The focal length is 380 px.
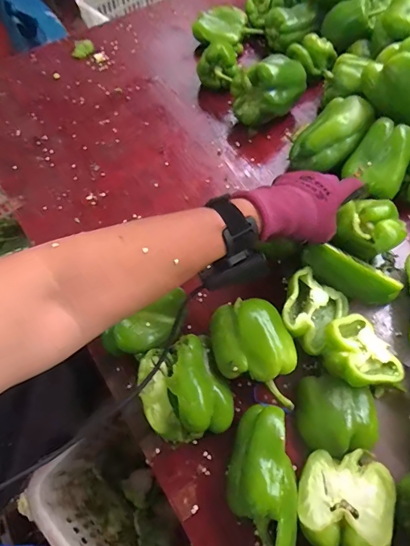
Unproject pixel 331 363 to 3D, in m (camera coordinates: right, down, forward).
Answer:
(0.137, 0.098, 0.410)

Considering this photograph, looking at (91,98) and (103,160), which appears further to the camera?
(91,98)

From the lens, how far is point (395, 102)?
0.534m

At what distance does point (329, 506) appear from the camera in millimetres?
364

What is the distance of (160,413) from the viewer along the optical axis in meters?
0.397

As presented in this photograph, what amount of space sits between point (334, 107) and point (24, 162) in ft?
1.661

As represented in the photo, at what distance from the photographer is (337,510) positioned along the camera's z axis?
361 mm

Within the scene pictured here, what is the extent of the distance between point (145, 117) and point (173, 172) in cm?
15.0

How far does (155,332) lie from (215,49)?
19.61 inches

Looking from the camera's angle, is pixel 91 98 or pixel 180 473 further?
pixel 91 98

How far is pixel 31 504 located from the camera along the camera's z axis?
1.496 ft

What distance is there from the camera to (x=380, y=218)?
0.463 meters

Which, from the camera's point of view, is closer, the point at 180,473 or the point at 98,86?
the point at 180,473

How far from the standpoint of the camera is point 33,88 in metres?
0.706

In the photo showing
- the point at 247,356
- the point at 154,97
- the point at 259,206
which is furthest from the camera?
the point at 154,97

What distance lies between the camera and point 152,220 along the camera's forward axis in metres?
0.337

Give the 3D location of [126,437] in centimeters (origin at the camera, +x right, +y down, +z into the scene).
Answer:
(-12.8, 26.8, 61.9)

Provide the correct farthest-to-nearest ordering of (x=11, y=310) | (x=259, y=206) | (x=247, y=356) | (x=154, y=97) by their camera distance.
(x=154, y=97) → (x=247, y=356) → (x=259, y=206) → (x=11, y=310)

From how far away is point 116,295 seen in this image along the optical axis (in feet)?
0.996

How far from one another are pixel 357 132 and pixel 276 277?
0.242m

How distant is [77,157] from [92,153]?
25 millimetres

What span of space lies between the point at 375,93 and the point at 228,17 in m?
0.361

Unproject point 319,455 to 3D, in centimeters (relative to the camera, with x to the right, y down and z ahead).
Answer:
(11.7, 18.6, 38.8)
